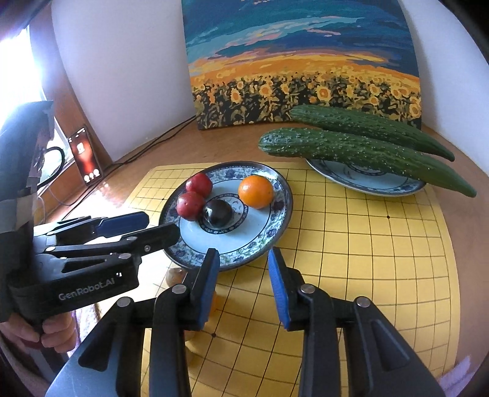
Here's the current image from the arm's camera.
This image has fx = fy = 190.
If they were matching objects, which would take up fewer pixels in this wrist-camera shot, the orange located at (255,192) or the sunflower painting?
The sunflower painting
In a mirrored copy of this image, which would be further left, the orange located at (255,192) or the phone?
The orange
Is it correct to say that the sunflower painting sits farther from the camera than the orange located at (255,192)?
Yes
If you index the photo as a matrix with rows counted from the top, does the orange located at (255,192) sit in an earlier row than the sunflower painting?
No
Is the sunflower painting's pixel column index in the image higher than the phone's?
Yes
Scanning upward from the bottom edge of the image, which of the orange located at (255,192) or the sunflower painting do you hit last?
The sunflower painting
